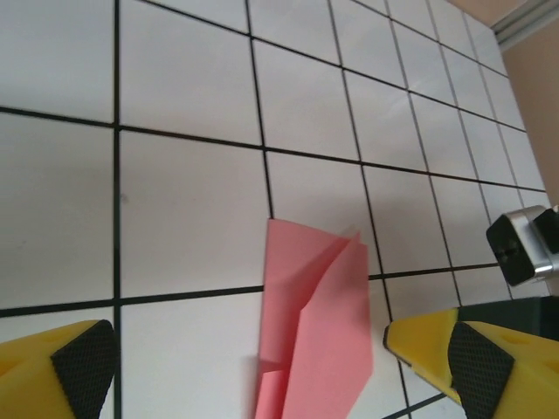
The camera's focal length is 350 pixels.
Operator: I'd like to know how much farther the plane at 319,332 is than point 71,142 from where the camera is. Use meters. Round it.
Robot: approx. 0.05 meters
Operator: From where the camera is, is point 375,217 the more distant one compared to point 554,135? Return a boolean.
Robot: false
Operator: Report the point-to-point distance between the plane at 319,332 and point 511,201. Use meters. Round it.
Robot: approx. 0.36 meters
Operator: What's the z-distance of point 26,63 from the camera in meters? Round it.
Robot: approx. 0.18 meters
Operator: Please give distance of point 34,120 from point 375,217. Use meters. Round it.
Robot: approx. 0.25 meters
Operator: Farther one, point 341,267 or point 34,120?
Robot: point 341,267
